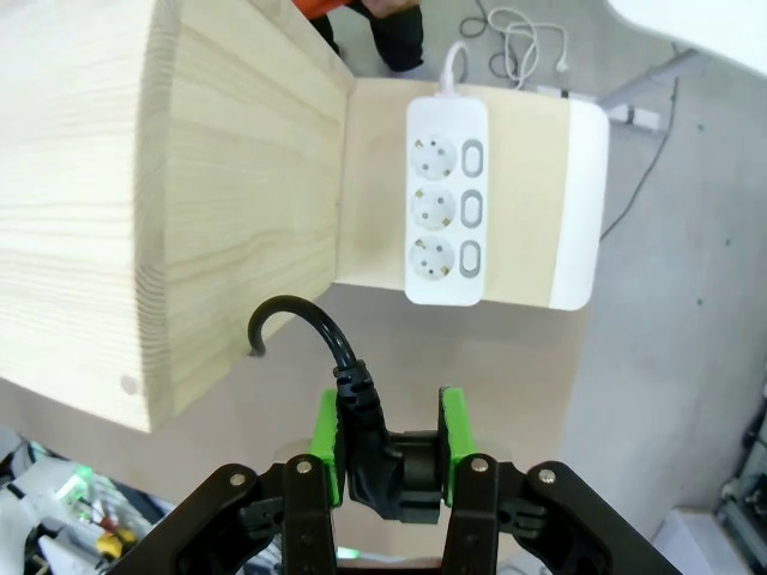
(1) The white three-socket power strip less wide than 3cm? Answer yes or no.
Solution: No
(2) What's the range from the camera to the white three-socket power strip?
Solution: 34.1cm from the camera.
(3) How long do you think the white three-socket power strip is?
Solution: About 17.9cm, I think.
